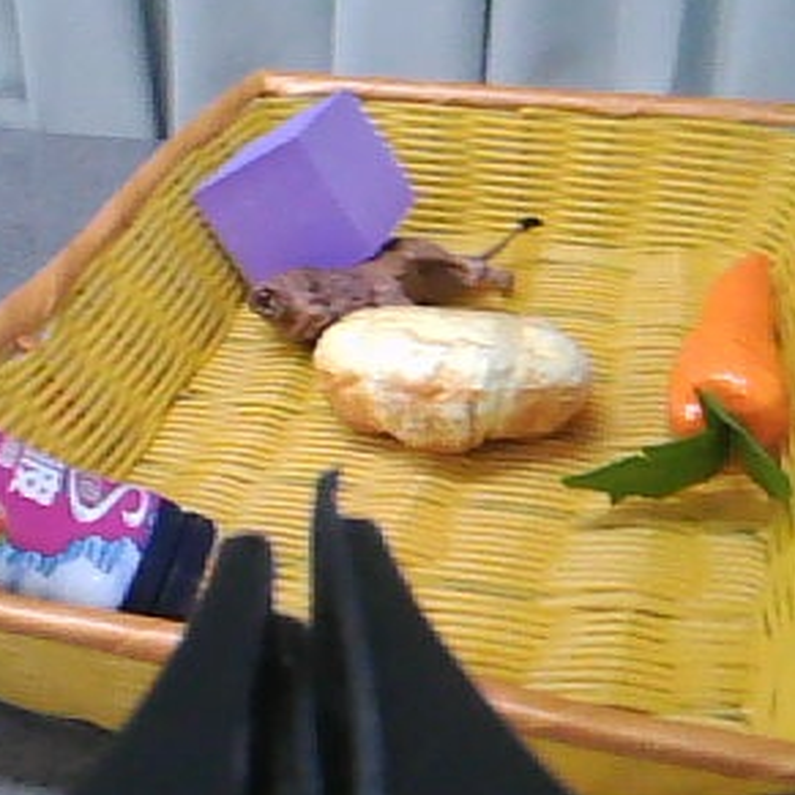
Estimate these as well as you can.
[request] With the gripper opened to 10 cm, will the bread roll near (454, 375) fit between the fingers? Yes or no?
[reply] yes
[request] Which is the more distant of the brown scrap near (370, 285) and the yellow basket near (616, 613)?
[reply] the brown scrap
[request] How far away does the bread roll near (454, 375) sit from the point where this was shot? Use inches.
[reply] roughly 17.6 in
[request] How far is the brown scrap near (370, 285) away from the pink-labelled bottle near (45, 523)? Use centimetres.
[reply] roughly 21.3 cm
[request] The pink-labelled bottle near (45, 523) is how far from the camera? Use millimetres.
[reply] roughly 349 mm
